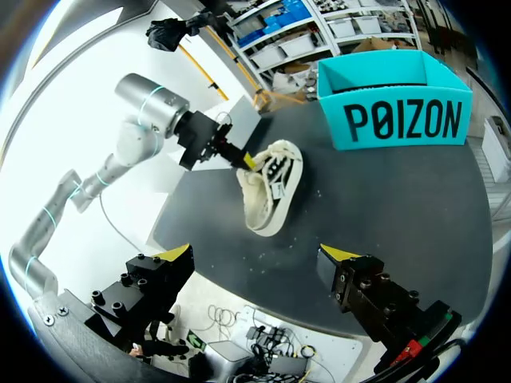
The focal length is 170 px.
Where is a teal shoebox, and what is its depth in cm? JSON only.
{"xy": [355, 93], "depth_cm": 23.8}
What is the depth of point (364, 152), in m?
0.335
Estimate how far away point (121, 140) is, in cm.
27.5
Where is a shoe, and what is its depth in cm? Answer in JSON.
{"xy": [268, 187], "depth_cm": 34.3}
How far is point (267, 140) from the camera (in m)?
0.580
